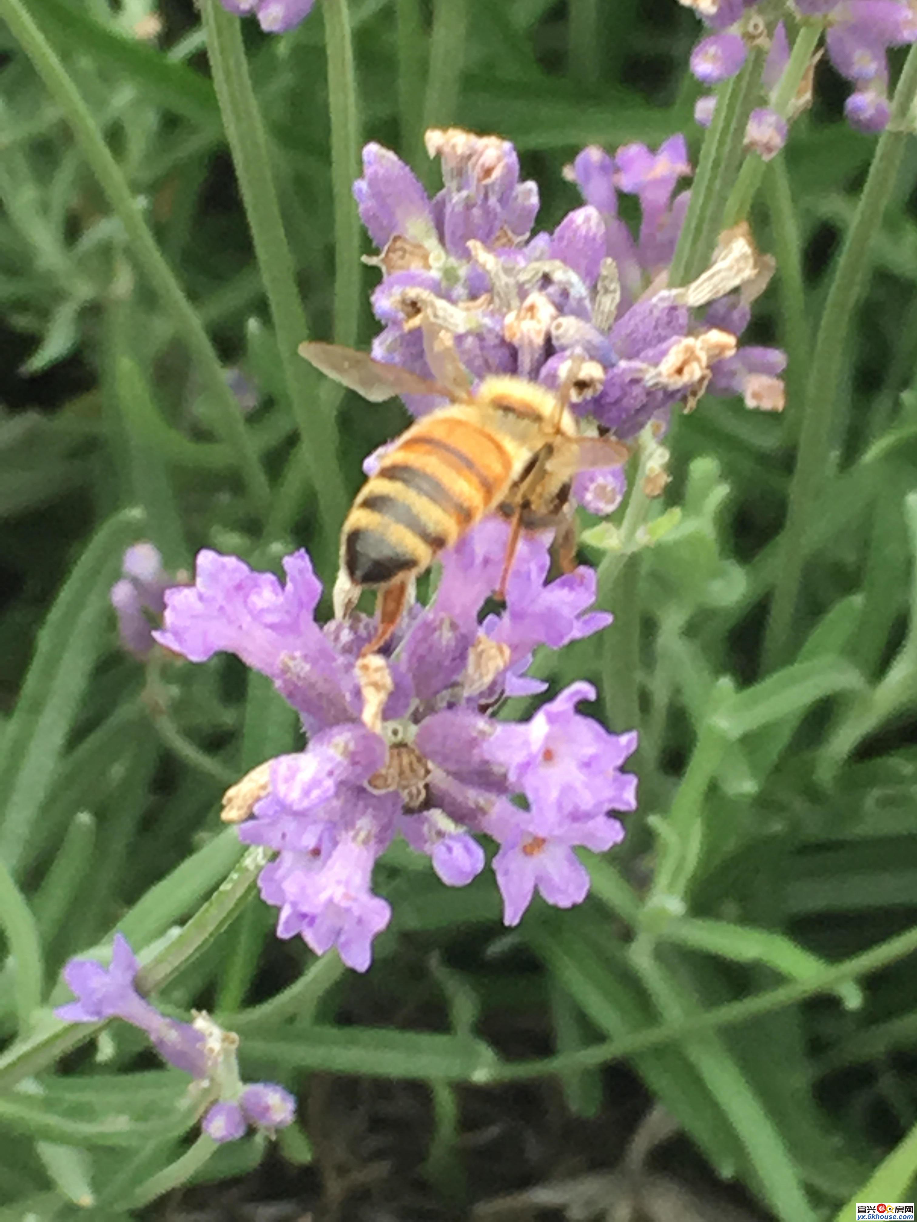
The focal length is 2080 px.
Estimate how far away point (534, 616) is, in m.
0.096
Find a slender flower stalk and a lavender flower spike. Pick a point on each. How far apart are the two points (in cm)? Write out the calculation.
Slender flower stalk: pixel (715, 171), depth ≈ 10.8 cm
Lavender flower spike: pixel (179, 1046), depth ≈ 10.9 cm
Offset across the image ≈ 5.3 cm
Depth offset = 10.9 − 10.8 = 0.1 cm
Total distance = √(offset across the image² + depth offset²) = √(5.3² + 0.1²) = 5.3 cm
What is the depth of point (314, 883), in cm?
9.2
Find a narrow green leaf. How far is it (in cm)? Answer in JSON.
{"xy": [377, 1053], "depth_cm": 12.7}
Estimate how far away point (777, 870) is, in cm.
14.1
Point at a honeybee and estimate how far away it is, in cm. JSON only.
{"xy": [455, 471], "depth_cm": 9.6}
